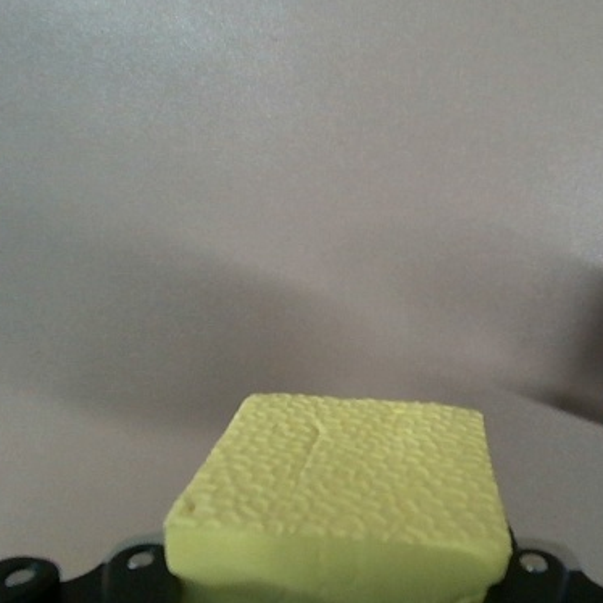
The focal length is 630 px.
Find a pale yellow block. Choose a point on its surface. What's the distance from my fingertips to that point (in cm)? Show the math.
Where the fingertips would meet: pixel (354, 523), depth ≈ 16.4 cm
Pale yellow block: pixel (336, 534), depth ≈ 10.5 cm
Forward = object depth - fingertip depth = 10.5 - 16.4 = -5.9 cm
Right of the fingertips ≈ 0.1 cm
Down from the fingertips ≈ -2.1 cm
Total distance = √(forward² + right² + down²) = √((-5.9)² + 0.1² + (-2.1)²) = 6.3 cm
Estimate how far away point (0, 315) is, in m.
0.26
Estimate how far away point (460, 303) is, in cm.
25.2
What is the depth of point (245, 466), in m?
0.12
